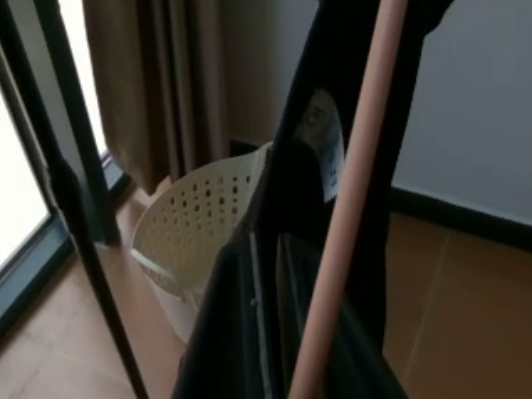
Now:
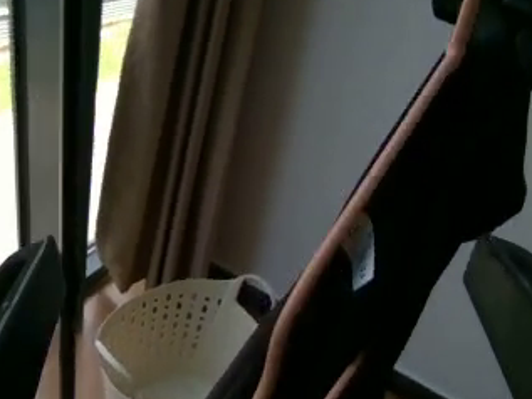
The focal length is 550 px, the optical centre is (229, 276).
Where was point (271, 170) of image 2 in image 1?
[268, 19]
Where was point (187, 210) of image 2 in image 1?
[189, 90]
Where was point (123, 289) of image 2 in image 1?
[150, 190]
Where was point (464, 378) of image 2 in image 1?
[525, 193]
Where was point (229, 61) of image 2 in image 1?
out of view
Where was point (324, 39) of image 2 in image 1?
out of view
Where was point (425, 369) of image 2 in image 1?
[481, 195]
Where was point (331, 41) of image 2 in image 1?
out of view
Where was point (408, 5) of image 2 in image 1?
out of view
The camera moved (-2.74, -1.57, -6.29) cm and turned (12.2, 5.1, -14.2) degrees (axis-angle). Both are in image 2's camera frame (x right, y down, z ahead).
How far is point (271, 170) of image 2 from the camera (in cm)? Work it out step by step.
Same point in image 1: (268, 19)
Lens distortion: small
Without the rotation = (268, 19) rotated by (-12.2, -5.1, 14.2) degrees = (262, 161)
Shift in x = 262 − 271 = -9 px, too small to triangulate
Depth by eye ≈ 155.6 cm
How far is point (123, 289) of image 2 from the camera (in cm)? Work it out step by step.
Same point in image 1: (150, 190)
Lens distortion: small
Without the rotation = (150, 190) rotated by (-12.2, -5.1, 14.2) degrees = (110, 283)
Shift in x = 110 − 123 = -13 px
Pixels from centre = 110 − 229 = -119 px
Depth = (focal length × move right − pixels from centre × move ahead) / shift = (550 × (-2.74) − (-119) × (-6.29)) / (-13) = (-1507 − 748.51) / (-13) = -2255.51 / (-13) = 173.5 cm
